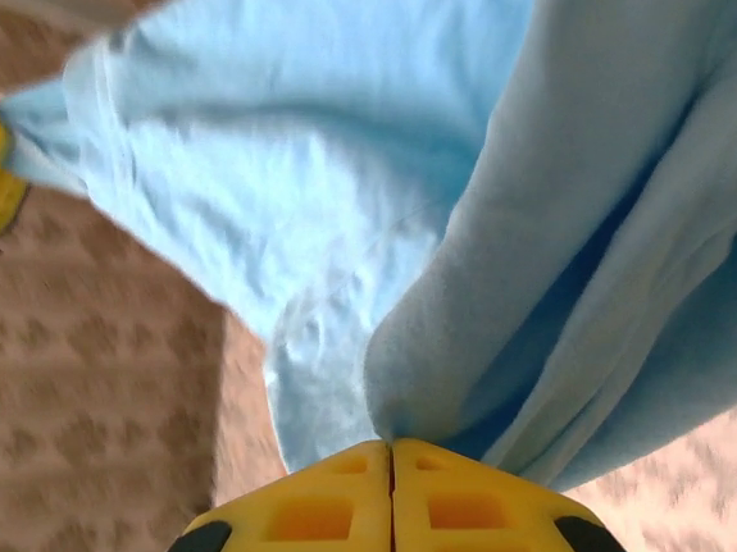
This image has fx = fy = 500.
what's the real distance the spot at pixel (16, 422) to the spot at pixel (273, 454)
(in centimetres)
33.8 cm

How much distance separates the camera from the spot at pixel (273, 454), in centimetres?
63.4 cm

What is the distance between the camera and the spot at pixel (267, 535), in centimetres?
6.1 cm

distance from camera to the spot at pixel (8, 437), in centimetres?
64.8 cm

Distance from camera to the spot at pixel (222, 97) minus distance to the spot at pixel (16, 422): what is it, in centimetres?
-44.5 cm

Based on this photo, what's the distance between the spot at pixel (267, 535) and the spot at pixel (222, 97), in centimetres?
18.9 cm

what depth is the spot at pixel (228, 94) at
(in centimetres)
20.9 cm

